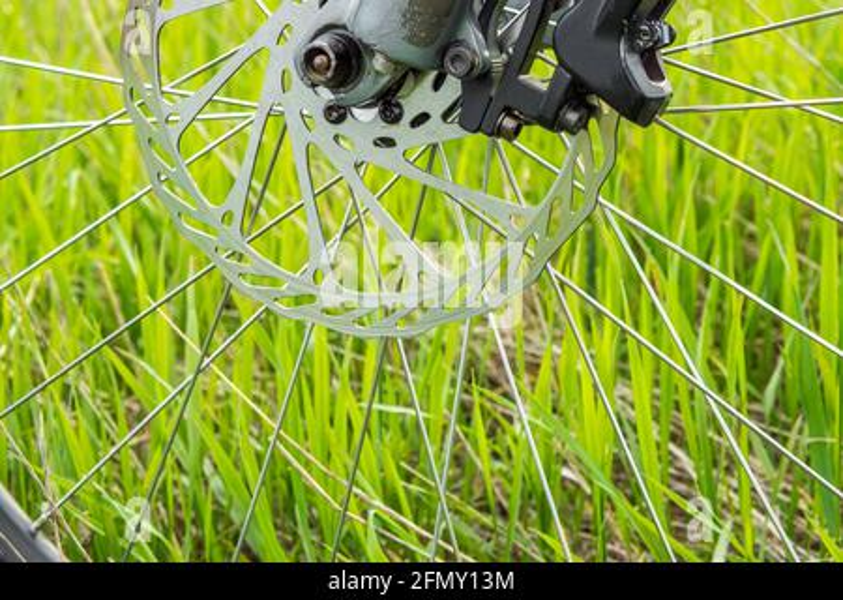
> Tell me the distance between the metal spoke @ (203, 353) and the surface at (317, 55). Measure in cm.
14.7 centimetres
> In three-dimensional space, how far apart are the surface at (594, 53) and the surface at (2, 334)? Measure in cm.
37.6 centimetres
> What's the distance from my viewpoint to the metal spoke @ (203, 353)? Measure in cm.
92.1 centimetres
